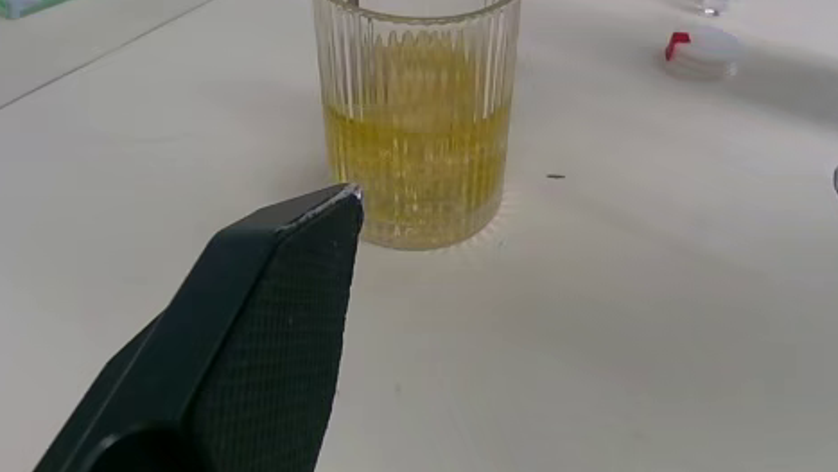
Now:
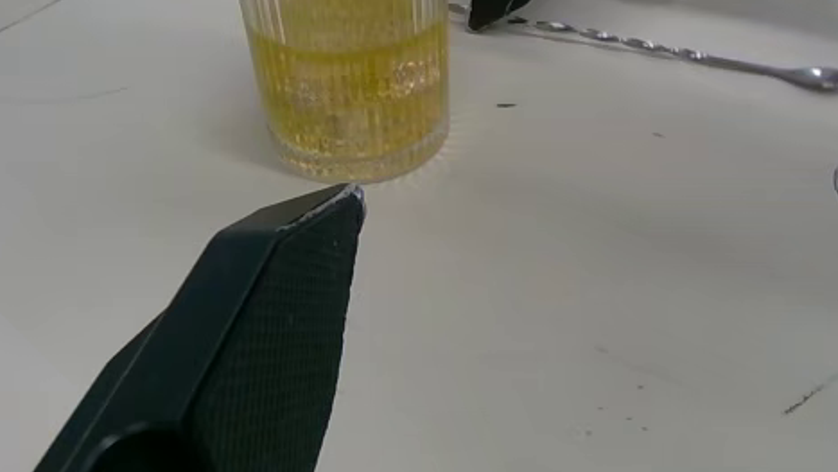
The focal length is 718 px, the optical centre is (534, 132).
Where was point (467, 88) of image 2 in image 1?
[520, 158]
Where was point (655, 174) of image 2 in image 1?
[699, 261]
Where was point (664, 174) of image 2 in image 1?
[708, 262]
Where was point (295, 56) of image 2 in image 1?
[367, 127]
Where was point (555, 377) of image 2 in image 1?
[596, 464]
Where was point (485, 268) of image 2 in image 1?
[532, 345]
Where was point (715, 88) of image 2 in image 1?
[759, 175]
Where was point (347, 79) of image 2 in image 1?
[414, 152]
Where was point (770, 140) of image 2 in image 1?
[812, 233]
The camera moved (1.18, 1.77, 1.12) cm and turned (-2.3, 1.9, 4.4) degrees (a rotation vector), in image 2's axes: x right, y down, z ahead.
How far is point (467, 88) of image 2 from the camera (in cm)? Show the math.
Same point in image 1: (520, 158)
Lens distortion: small
With the camera's turn undone = (520, 158) rotated by (2.3, -1.9, -4.4) degrees = (497, 131)
Parallax in y = 131 - 88 = 43 px
Pixels from centre = 131 - 132 = -1 px
Depth = (focal length * move down - pixels from centre * move ahead) / parallax = (718 * 1.77 - (-1) * 1.12) / 43 = (1270.86 - (-1.12)) / 43 = 1271.98 / 43 = 29.6 cm
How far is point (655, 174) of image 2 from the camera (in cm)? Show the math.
Same point in image 1: (699, 261)
Lens distortion: small
With the camera's turn undone = (699, 261) rotated by (2.3, -1.9, -4.4) degrees = (681, 219)
Parallax in y = 219 - 174 = 45 px
Pixels from centre = 219 - 132 = 87 px
Depth = (focal length * move down - pixels from centre * move ahead) / parallax = (718 * 1.77 - 87 * 1.12) / 45 = (1270.86 - 97.44) / 45 = 1173.42 / 45 = 26.1 cm
